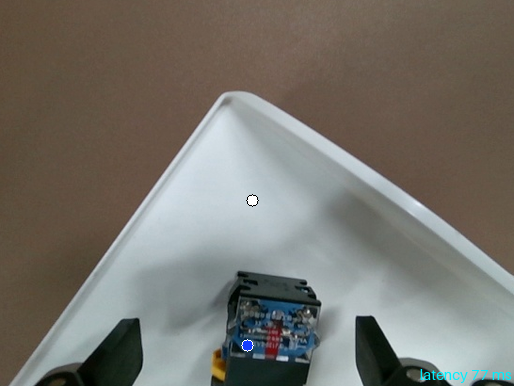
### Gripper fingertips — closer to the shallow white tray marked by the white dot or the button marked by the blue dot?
the button

